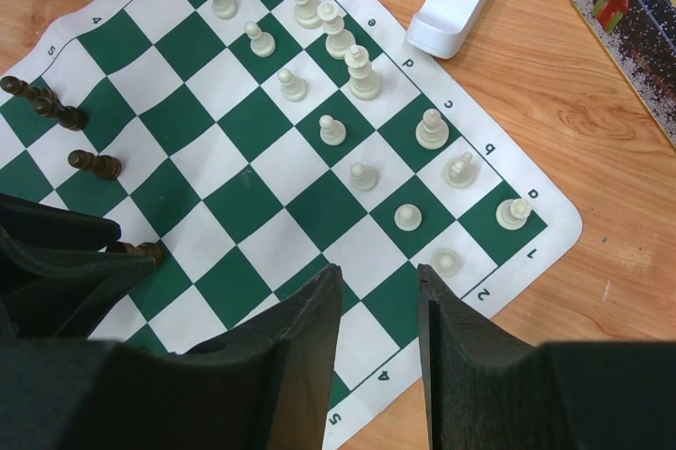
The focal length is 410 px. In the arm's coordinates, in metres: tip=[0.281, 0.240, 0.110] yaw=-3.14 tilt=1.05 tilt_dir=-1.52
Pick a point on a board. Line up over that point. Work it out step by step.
Board: at (230, 189)
Spot straight below the gripper: (397, 283)
Error right in the image ≈ -0.105 m
Error up in the image ≈ 0.058 m
Image right, in the arm's axes = (cos(yaw), sin(yaw)) = (cos(-3.14), sin(-3.14)) = (-1.000, -0.002)
Image up, in the arm's axes = (-sin(yaw), cos(yaw)) = (0.002, -1.000)
Move = error right × image right + error up × image up = -0.105 × (-1.000, -0.002) + 0.058 × (0.002, -1.000) = (0.105, -0.058) m
New position = tip + move = (0.281, 0.240) + (0.105, -0.058) = (0.386, 0.182) m
Length of the move = √(0.105² + (-0.058)²) = 0.120 m
Lined up before moving (within 0.02 m)? 0.120 ≥ 0.02, so no
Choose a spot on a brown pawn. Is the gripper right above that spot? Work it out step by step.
Brown pawn: at (103, 164)
Spot straight below the gripper: (397, 283)
Error right in the image ≈ -0.184 m
Error up in the image ≈ 0.072 m
Image right, in the arm's axes = (cos(yaw), sin(yaw)) = (cos(-3.14), sin(-3.14)) = (-1.000, -0.002)
Image up, in the arm's axes = (-sin(yaw), cos(yaw)) = (0.002, -1.000)
Move = error right × image right + error up × image up = -0.184 × (-1.000, -0.002) + 0.072 × (0.002, -1.000) = (0.184, -0.072) m
New position = tip + move = (0.281, 0.240) + (0.184, -0.072) = (0.465, 0.168) m
Length of the move = √(0.184² + (-0.072)²) = 0.198 m
Lined up (within 0.02 m)? 0.198 ≥ 0.02, so no
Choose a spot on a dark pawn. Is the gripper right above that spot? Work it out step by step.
Dark pawn: at (73, 119)
Spot straight below the gripper: (397, 283)
Error right in the image ≈ -0.211 m
Error up in the image ≈ 0.104 m
Image right, in the arm's axes = (cos(yaw), sin(yaw)) = (cos(-3.14), sin(-3.14)) = (-1.000, -0.002)
Image up, in the arm's axes = (-sin(yaw), cos(yaw)) = (0.002, -1.000)
Move = error right × image right + error up × image up = -0.211 × (-1.000, -0.002) + 0.104 × (0.002, -1.000) = (0.211, -0.104) m
New position = tip + move = (0.281, 0.240) + (0.211, -0.104) = (0.492, 0.136) m
Length of the move = √(0.211² + (-0.104)²) = 0.235 m
Lined up (within 0.02 m)? 0.235 ≥ 0.02, so no
